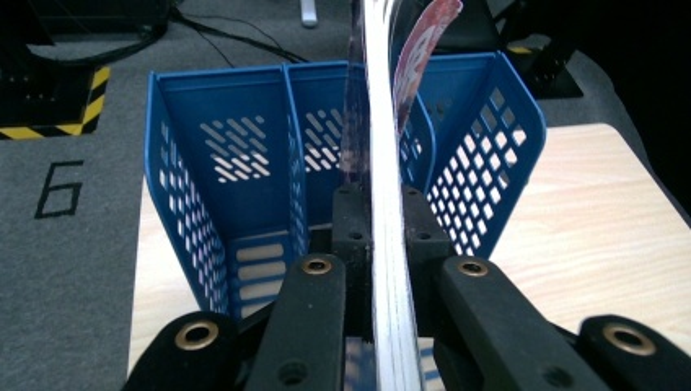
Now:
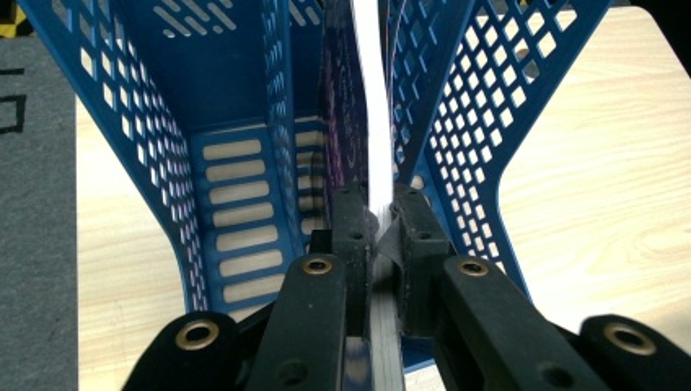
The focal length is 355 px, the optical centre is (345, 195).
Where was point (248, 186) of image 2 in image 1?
[271, 283]
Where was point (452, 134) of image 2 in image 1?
hidden
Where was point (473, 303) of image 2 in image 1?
on the gripper
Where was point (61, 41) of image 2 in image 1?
[171, 225]
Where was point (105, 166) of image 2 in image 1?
[157, 267]
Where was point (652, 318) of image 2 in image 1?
out of view
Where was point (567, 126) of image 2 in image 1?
[547, 229]
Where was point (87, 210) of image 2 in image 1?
[140, 304]
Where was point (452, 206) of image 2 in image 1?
hidden
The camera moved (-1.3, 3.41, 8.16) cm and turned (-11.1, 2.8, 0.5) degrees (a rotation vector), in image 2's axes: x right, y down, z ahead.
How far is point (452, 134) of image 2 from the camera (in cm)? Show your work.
In image 1: hidden, so can't triangulate
Depth by eye: about 33.9 cm
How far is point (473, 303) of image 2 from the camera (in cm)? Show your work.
In image 1: it moves with the camera, so can't triangulate
Depth by eye: about 6.3 cm
